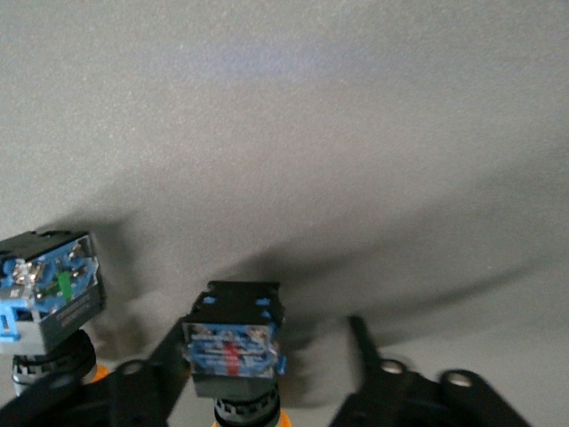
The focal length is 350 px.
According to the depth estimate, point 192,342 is 127 mm from the camera.
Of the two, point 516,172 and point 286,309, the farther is point 286,309.
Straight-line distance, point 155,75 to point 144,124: 19 mm.
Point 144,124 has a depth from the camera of 130 mm.
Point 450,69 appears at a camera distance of 112 mm.
